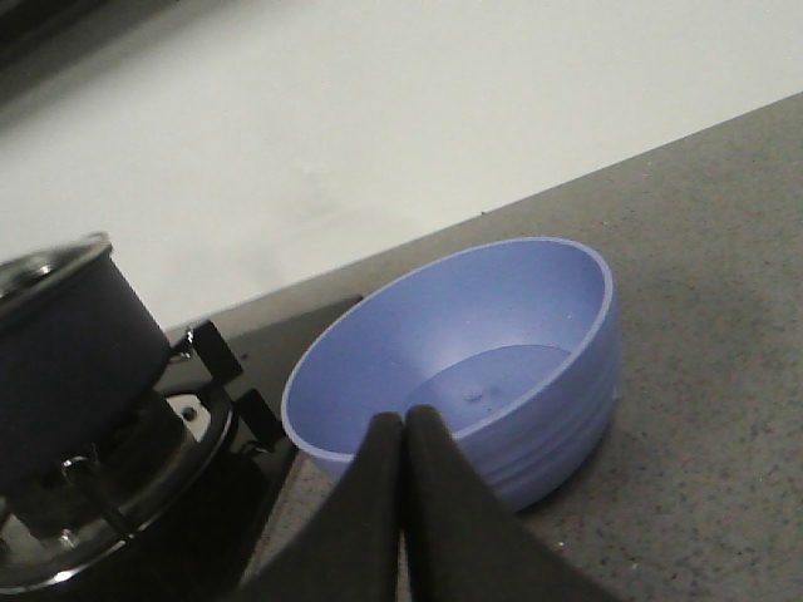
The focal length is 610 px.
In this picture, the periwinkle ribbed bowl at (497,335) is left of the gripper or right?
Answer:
Right
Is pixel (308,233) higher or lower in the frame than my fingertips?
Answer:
Higher
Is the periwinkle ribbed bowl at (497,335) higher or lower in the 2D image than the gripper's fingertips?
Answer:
Higher
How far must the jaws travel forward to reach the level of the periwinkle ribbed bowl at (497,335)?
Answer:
About 7.9 in
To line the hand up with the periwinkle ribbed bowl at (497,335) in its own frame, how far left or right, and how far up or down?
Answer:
Right 2.0 in and down 2.7 in
